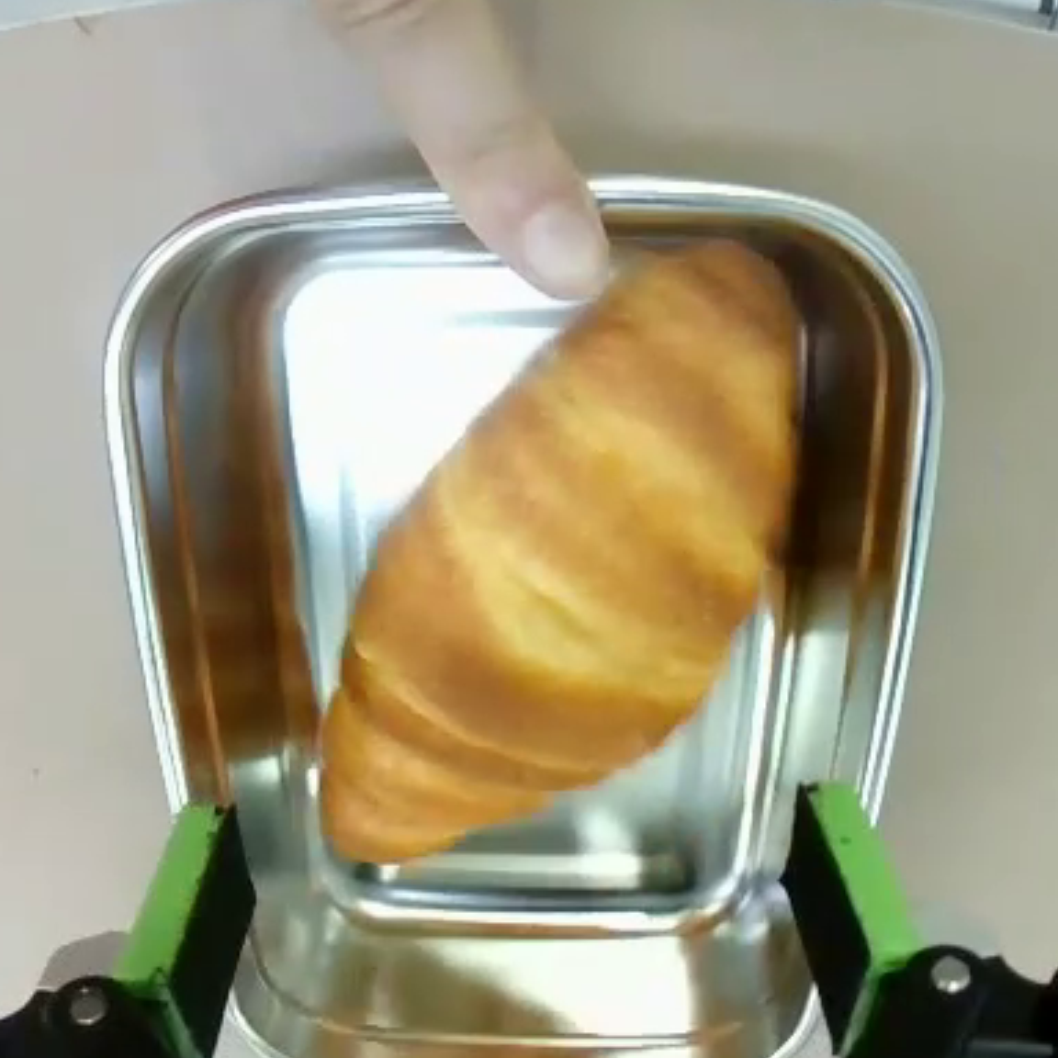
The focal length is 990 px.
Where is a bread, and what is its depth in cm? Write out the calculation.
Position in the image: (566, 579)
Opposite edges: (444, 461), (706, 690)
Size in pixels = √((706 − 444)² + (690 − 461)²) = 348 px
Physical size ≈ 5.3 cm
Distance from the camera = focal length × physical size ÷ size in pixels = 990 × 5.3 ÷ 348 = 15.1 cm
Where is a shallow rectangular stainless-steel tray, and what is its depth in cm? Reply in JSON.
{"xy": [309, 345], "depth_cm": 19.1}
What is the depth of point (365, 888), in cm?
24.0
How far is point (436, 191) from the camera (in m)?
0.13
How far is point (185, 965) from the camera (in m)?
0.12
